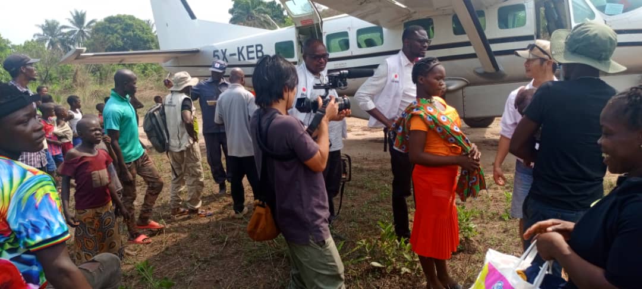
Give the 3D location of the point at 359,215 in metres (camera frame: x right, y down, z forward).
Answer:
(0.45, 0.83, 4.69)

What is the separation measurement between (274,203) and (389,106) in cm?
194

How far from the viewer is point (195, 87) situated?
554 cm

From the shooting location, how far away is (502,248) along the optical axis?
12.0 ft

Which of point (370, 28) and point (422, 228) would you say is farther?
point (370, 28)

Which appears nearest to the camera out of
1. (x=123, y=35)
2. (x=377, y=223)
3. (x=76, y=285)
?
(x=76, y=285)

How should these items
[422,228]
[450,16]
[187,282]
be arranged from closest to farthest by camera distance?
[422,228]
[187,282]
[450,16]

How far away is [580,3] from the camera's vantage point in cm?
656

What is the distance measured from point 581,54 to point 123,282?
375cm

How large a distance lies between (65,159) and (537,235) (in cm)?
333

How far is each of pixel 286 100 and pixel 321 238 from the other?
0.80 meters

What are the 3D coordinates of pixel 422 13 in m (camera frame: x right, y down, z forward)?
(1.86, -2.38, 7.31)

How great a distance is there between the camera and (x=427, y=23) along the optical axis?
7.46 m

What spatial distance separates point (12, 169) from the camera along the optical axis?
57.7 inches

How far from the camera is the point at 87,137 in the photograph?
3184 millimetres

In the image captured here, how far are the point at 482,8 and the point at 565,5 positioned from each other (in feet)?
4.15

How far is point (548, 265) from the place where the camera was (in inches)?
53.2

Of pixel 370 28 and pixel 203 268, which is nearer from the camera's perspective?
pixel 203 268

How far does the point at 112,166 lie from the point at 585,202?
138 inches

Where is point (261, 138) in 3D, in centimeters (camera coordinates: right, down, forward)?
(-33, -3, 222)

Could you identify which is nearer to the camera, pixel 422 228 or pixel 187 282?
pixel 422 228

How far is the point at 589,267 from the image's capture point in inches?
48.3

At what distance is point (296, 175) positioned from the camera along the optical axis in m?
2.17
